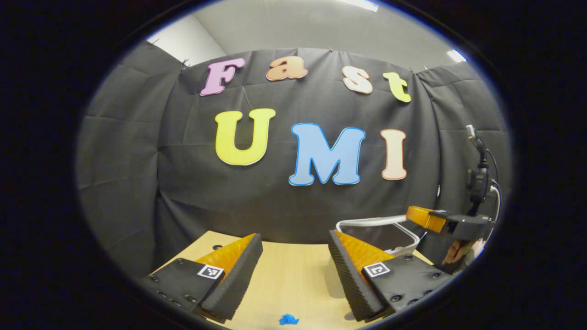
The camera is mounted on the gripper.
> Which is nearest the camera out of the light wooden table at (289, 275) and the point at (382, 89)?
light wooden table at (289, 275)
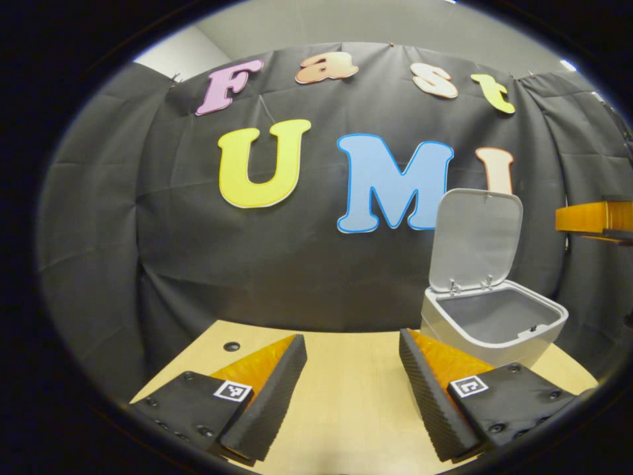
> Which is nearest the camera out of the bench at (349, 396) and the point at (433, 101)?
bench at (349, 396)
